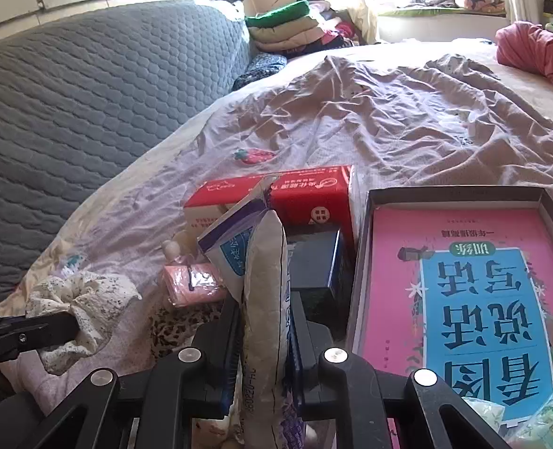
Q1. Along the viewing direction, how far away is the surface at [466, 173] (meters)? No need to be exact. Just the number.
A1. 0.31

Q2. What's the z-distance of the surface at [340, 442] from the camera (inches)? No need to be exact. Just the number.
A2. 2

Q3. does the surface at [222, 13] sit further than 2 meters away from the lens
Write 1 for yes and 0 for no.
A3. 0

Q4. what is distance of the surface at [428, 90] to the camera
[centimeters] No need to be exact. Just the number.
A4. 62

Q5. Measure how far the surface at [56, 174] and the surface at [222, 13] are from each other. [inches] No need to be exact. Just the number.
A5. 55

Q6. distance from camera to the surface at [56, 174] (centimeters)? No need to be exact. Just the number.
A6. 55

